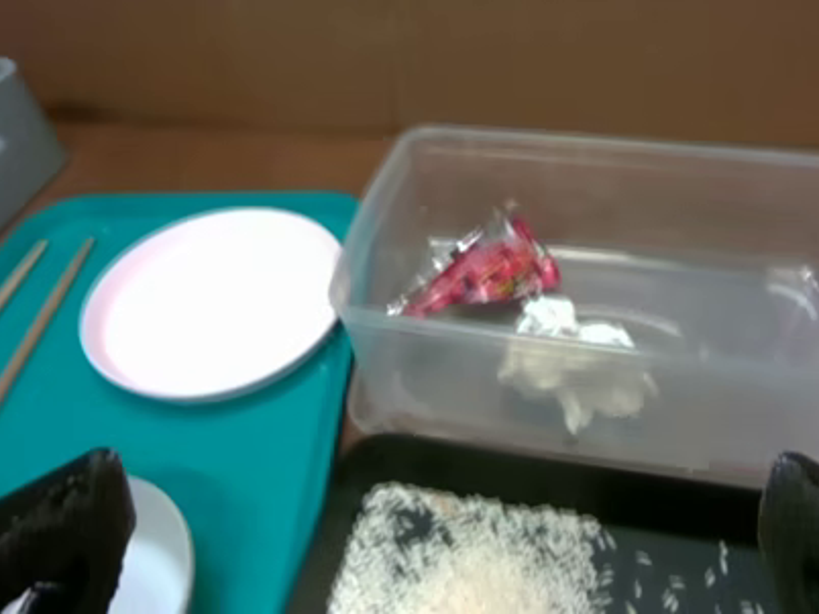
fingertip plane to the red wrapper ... 328 mm
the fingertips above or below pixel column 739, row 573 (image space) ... above
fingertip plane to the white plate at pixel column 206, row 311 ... 340 mm
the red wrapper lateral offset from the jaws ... 37 mm right
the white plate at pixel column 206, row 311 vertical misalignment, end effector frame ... 170 mm down
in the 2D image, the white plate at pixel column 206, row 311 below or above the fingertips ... above
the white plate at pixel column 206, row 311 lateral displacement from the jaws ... 172 mm left
